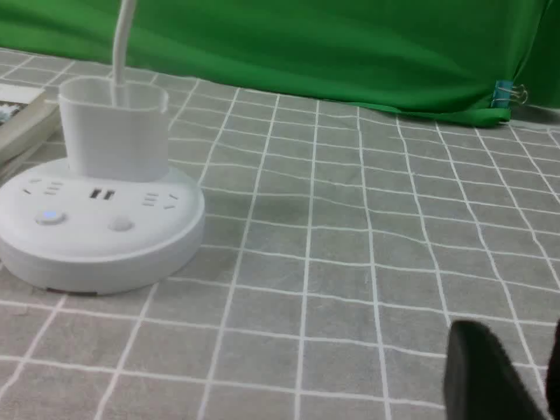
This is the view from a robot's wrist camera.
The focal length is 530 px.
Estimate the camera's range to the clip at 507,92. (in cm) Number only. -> 66.3
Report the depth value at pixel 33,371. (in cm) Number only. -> 28.3
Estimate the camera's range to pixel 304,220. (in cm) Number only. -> 43.2
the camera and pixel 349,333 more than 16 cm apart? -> yes
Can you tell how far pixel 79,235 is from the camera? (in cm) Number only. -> 33.2
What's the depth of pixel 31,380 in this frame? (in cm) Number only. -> 27.9
